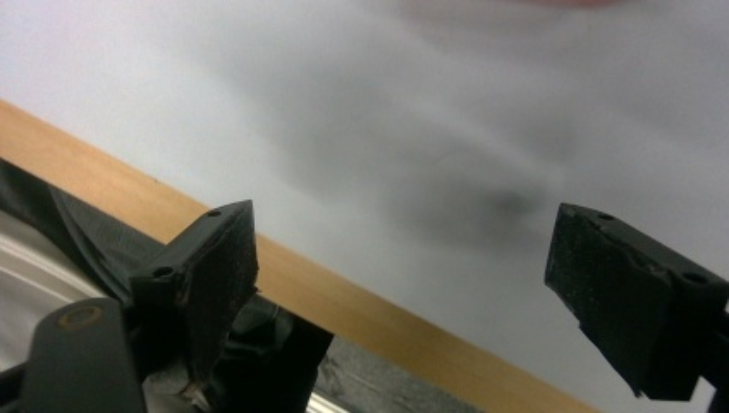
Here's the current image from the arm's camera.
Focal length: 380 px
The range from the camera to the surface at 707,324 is 59 mm.
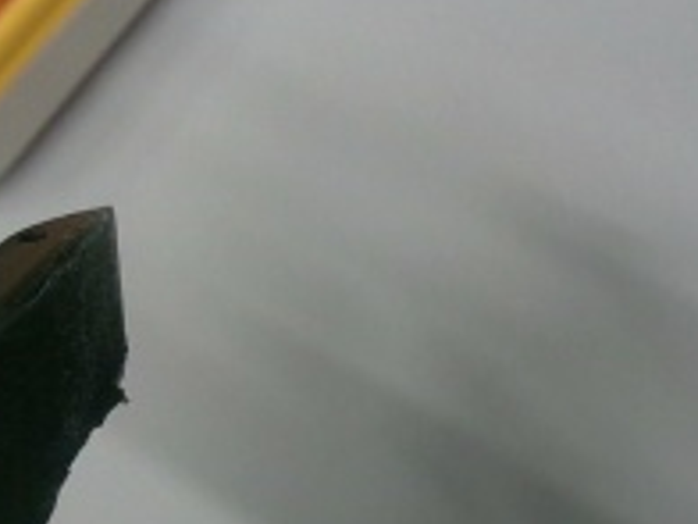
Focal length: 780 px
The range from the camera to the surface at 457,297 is 180 mm.
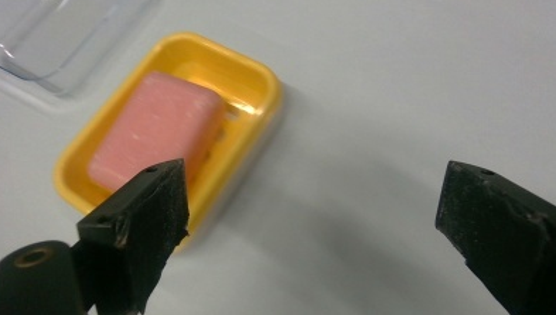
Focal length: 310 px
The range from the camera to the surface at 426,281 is 174 mm.
